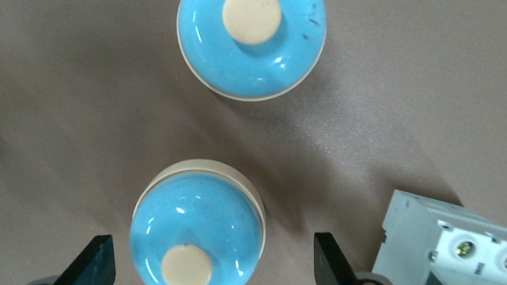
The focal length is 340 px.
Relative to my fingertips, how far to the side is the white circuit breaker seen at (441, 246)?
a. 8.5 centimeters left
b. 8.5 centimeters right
b
